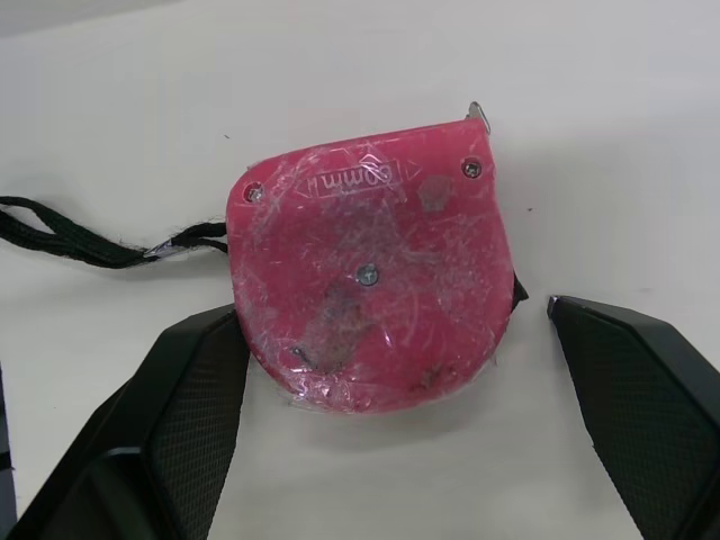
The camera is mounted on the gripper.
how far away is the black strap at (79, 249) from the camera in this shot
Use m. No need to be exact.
0.11 m
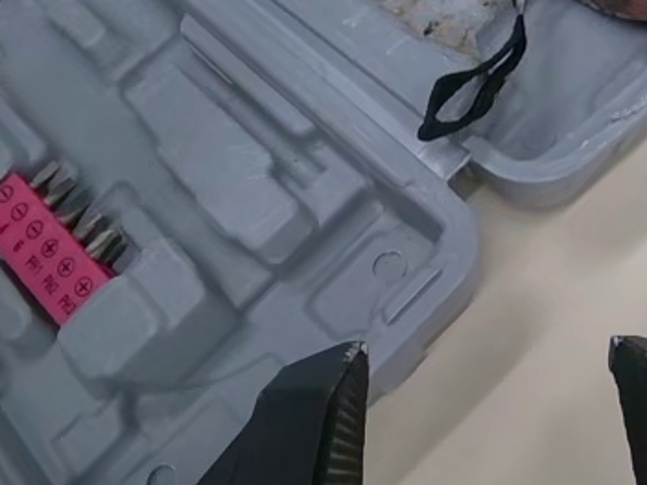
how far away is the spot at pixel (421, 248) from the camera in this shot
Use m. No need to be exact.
0.16 m
